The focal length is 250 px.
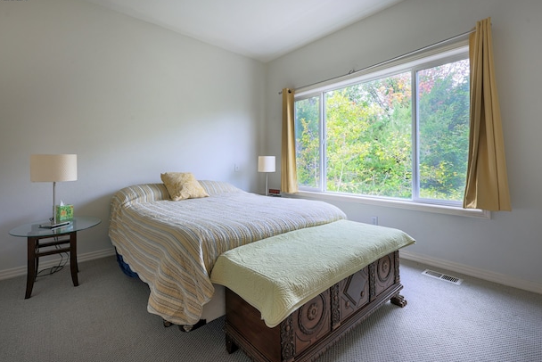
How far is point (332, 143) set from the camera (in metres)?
3.67

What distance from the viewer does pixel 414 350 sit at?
142 cm

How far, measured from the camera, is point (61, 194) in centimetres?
269

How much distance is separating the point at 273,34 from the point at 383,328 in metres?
3.62

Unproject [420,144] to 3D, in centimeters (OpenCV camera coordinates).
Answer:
(165, -40, 274)

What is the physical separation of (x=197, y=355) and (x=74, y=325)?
3.04ft

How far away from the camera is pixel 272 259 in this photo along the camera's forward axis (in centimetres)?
140

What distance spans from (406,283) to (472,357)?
858mm

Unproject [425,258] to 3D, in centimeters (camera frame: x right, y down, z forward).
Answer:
(163, 81, 263)

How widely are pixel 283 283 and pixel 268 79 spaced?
4.00 metres

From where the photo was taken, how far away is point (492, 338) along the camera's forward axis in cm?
151

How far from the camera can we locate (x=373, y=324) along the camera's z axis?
5.50 ft

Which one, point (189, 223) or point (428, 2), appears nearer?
point (189, 223)

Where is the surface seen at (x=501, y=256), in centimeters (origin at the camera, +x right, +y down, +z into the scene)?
(203, 66, 218)

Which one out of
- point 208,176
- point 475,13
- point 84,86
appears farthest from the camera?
point 208,176

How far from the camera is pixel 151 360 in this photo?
1383 mm

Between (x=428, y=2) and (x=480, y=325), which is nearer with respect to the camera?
(x=480, y=325)

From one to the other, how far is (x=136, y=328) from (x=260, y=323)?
95 cm

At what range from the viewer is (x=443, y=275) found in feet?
7.65

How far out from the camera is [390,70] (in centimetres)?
289

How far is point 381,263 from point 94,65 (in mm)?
3520

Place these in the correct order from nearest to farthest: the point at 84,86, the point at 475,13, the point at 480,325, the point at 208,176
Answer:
1. the point at 480,325
2. the point at 475,13
3. the point at 84,86
4. the point at 208,176
